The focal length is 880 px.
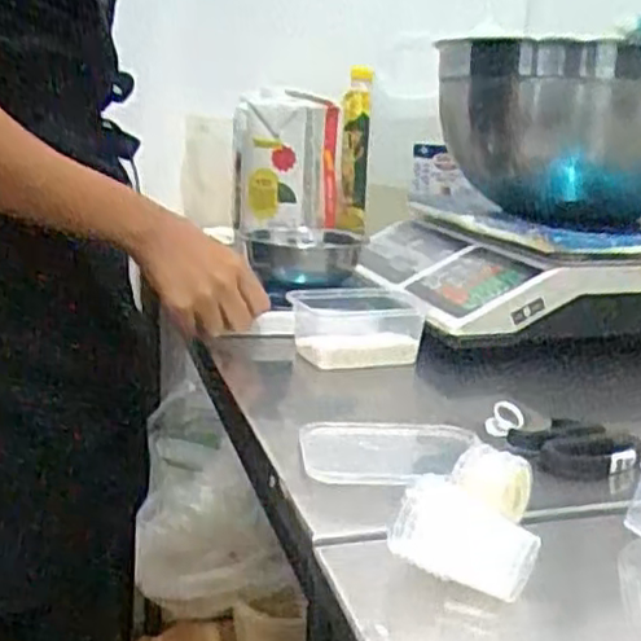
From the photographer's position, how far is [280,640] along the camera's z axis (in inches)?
48.25

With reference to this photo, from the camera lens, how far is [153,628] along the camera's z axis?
155.9cm

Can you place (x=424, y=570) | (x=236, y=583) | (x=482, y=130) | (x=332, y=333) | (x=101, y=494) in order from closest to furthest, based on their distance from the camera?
(x=424, y=570) < (x=332, y=333) < (x=101, y=494) < (x=482, y=130) < (x=236, y=583)

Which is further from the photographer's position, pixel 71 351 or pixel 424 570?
pixel 71 351

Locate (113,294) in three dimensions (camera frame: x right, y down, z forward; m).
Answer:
(-0.168, -0.021, 0.718)

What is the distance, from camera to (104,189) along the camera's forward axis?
0.66 meters

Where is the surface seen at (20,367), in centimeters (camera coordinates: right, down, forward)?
(-24.8, 3.9, 73.7)

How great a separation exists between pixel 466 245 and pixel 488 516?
1.640 feet

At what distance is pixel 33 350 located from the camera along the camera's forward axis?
730 millimetres

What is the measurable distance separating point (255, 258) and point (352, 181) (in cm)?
64.7

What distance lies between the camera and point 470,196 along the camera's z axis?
1016 millimetres

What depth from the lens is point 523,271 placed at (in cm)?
75.4

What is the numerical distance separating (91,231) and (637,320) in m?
0.47

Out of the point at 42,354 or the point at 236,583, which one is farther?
the point at 236,583

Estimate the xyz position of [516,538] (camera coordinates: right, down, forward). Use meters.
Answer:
(0.083, 0.092, 0.367)

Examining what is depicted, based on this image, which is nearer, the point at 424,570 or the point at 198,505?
the point at 424,570

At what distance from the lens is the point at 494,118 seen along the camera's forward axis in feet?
2.98

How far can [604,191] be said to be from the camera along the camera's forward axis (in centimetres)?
86.9

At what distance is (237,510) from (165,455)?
8.33 inches

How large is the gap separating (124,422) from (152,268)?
0.548 ft

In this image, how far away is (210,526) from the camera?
3.999 ft

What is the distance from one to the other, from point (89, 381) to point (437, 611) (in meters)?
0.46

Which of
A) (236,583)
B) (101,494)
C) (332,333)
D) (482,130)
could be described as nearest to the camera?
(332,333)
